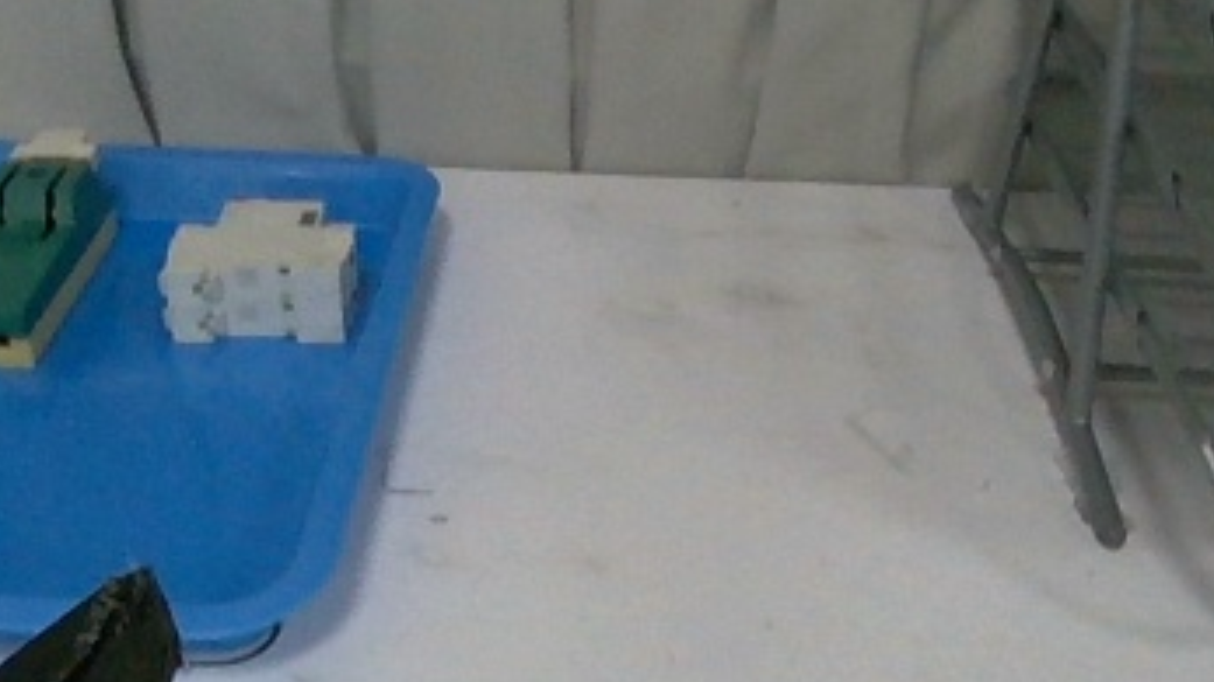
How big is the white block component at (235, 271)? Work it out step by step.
Actual span ≈ 8.0 cm
Edges: (162, 271), (355, 271)
Apparent span = 355 - 162 = 193 px
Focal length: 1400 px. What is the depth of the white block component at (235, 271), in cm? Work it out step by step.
Depth = focal length * actual span / apparent span = 1400 * 8.0 / 193 = 58.0 cm
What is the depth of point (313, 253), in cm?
57.3
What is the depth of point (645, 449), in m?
0.543
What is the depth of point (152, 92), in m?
0.705
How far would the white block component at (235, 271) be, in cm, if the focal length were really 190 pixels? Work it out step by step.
Depth = focal length * actual span / apparent span = 190 * 8.0 / 193 = 7.9 cm
